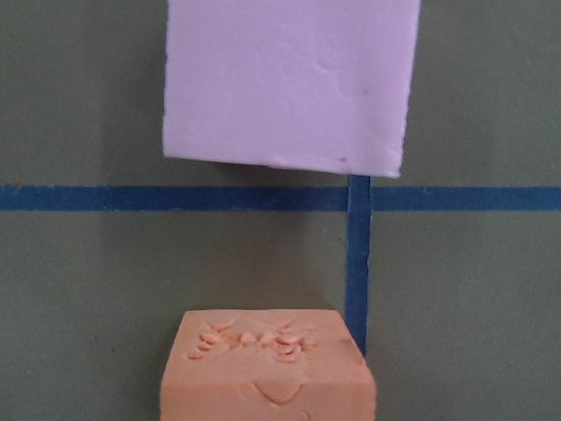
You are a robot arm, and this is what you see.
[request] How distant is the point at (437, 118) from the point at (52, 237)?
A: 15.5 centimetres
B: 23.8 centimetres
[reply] A
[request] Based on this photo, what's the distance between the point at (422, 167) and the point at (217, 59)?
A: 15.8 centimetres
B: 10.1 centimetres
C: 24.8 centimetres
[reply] B
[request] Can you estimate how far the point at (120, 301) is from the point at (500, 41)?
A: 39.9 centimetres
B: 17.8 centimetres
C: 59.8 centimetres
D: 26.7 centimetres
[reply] B
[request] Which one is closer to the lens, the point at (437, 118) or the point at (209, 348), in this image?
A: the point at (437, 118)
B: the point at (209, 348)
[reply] B
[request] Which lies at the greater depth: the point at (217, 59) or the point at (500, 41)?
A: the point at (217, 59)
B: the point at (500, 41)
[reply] B
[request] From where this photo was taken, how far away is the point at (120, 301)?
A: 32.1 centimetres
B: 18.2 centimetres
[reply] B
